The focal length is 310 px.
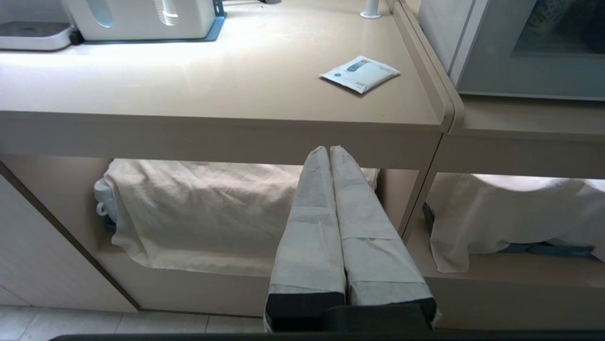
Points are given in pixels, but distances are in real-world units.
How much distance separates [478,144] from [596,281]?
2.220 ft

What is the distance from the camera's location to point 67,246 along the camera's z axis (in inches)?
30.87

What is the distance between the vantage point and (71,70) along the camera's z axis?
59.2 cm

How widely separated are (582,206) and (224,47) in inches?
35.54

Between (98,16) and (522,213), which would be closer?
(98,16)

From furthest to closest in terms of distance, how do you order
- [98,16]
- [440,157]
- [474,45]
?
[98,16], [440,157], [474,45]

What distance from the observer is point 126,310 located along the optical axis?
1097 mm

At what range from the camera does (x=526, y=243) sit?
0.815 metres

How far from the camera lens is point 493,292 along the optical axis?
847mm

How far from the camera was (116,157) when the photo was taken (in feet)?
1.838

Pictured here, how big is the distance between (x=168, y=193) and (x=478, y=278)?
33.79 inches

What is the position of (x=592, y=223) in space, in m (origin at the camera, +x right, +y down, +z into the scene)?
(0.706, 0.120, 0.736)

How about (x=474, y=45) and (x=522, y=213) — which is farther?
(x=522, y=213)

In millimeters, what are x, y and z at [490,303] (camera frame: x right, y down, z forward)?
(562, 386, 902)

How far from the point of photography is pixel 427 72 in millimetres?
526

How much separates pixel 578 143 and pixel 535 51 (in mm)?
155

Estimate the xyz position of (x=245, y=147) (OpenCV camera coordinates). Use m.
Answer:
(-0.097, -0.046, 0.519)

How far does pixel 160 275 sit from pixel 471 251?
89.2 cm

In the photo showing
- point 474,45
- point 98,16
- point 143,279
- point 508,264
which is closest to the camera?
point 474,45

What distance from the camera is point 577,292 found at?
818 millimetres

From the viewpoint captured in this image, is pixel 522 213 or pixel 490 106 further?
pixel 522 213

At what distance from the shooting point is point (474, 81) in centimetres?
47.8

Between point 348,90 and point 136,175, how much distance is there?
24.56 inches
